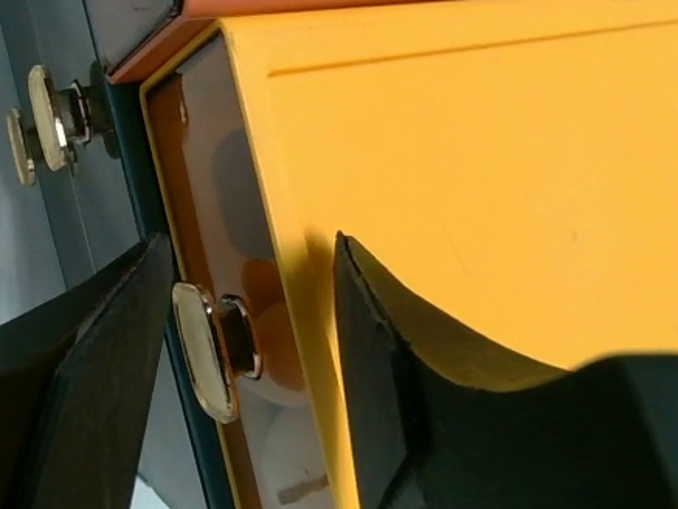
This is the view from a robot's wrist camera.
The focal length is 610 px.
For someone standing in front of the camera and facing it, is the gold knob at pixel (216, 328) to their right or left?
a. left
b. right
b

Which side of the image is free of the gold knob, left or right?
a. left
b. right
b

